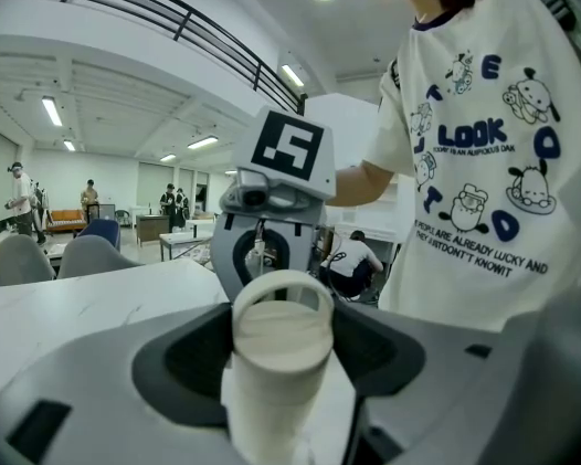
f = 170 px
Please report the distance between the lens and pixel (136, 247). Report lengths in centimeters.
Answer:
300.7
If you stretched a string from pixel (136, 247) straight to pixel (299, 104), how long would it be (centimeters)?
Answer:
525.1
For this image, determine the depth of pixel (299, 104). Report lengths in centimeters.
Answer:
344.1
How far does pixel (162, 102) lie from the point of view of this shot (centimeters)?
Answer:
182.8
Tell me the distance between the camera and pixel (212, 292). Report lengths in centimeters.
Answer:
40.3
how far away is pixel (397, 128) from the camera in this shot
Report lengths in centimeters.
Answer:
24.5
Guess how far pixel (307, 229) is from the lens. Report lengths in centimeters.
Answer:
16.1
How far off is pixel (262, 175) from whoever took this picture (centimeters)?
Answer:
13.2
